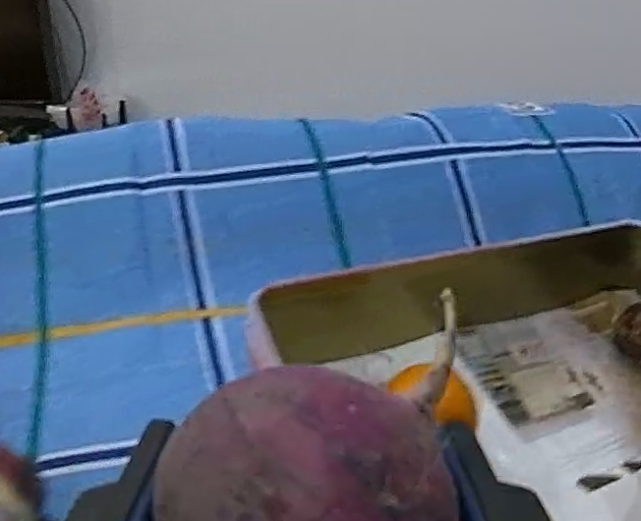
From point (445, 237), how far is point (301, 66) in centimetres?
113.9

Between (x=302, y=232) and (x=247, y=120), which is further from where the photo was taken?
(x=247, y=120)

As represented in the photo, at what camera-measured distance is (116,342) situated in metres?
0.26

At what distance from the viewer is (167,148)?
1.069 feet

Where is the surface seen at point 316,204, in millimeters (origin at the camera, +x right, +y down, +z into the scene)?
(-2, -30, 324)

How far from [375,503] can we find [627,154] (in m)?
0.37

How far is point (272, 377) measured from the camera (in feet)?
0.30

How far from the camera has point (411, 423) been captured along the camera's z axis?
90mm

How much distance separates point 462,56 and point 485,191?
97.3cm

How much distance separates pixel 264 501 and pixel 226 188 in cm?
25.8

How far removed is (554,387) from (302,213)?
15.9cm

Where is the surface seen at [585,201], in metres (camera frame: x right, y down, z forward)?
(0.166, -0.038, 0.350)

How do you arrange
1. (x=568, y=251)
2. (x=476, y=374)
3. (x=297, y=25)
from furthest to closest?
(x=297, y=25), (x=568, y=251), (x=476, y=374)

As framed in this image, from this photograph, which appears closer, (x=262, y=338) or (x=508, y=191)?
(x=262, y=338)

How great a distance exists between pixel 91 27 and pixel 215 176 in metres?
1.52

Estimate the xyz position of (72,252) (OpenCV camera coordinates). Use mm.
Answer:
(-127, -5, 291)

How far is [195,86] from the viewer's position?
151.5 cm

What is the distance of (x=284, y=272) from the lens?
1.013 ft

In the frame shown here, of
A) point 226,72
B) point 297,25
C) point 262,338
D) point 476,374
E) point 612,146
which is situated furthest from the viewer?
point 226,72

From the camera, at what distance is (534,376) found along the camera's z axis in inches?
9.50

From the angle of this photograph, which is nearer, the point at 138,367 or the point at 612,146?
the point at 138,367

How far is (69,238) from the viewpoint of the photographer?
0.963 feet

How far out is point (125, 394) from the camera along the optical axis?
235 mm
